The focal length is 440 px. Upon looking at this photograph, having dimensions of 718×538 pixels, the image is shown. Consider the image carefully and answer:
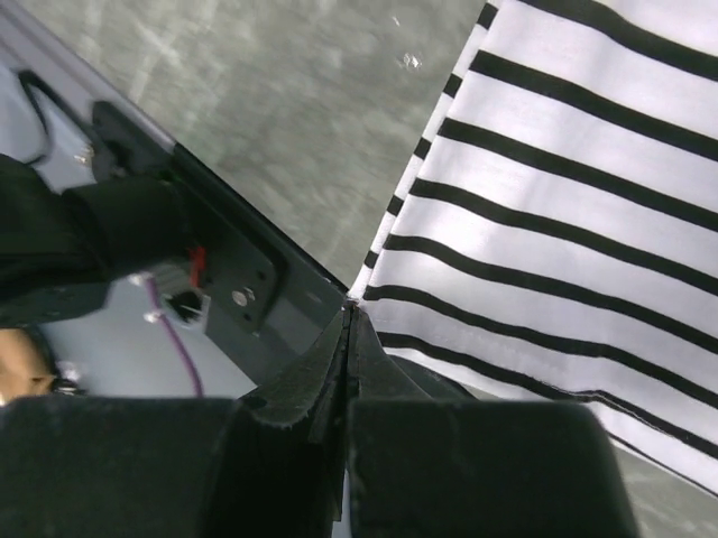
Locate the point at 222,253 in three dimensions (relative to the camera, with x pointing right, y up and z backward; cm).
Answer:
(-9.5, 0.9, -28.8)

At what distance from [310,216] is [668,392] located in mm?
185

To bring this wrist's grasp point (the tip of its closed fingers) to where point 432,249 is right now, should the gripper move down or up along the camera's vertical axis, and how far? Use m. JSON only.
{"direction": "up", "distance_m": 0.027}

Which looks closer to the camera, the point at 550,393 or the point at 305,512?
the point at 305,512

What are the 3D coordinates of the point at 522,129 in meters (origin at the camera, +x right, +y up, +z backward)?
(0.058, 0.052, -0.164)

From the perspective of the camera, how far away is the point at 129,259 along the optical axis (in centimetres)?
26.0

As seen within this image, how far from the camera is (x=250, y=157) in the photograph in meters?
0.258

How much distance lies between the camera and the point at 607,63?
145mm

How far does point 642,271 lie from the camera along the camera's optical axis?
0.160 m

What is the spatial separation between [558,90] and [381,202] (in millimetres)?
92

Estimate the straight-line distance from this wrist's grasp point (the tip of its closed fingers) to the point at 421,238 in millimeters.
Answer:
67

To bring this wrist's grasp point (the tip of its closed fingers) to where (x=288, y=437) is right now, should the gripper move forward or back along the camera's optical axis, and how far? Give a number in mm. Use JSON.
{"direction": "back", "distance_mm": 105}

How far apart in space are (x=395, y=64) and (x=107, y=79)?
0.788ft

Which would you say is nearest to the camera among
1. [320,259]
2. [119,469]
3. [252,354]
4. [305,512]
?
[119,469]

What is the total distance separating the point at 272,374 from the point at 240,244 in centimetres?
9.8

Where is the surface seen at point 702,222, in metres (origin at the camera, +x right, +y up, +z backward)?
(0.112, 0.015, -0.146)

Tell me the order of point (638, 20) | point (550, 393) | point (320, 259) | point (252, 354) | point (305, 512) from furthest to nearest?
1. point (252, 354)
2. point (320, 259)
3. point (550, 393)
4. point (638, 20)
5. point (305, 512)

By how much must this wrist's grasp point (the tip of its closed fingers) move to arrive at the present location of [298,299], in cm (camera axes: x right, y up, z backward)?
(-3.8, -0.2, -12.5)

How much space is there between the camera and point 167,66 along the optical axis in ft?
0.891

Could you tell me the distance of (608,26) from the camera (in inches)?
5.56

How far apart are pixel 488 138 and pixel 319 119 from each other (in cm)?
9.0

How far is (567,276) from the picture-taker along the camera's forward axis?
17.3cm

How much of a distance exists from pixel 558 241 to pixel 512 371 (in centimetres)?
6.4

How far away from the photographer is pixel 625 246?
0.523 feet

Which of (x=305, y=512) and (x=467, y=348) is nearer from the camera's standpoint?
(x=305, y=512)

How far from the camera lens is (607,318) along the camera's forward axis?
0.171 m

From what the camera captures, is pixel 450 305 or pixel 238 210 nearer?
pixel 450 305
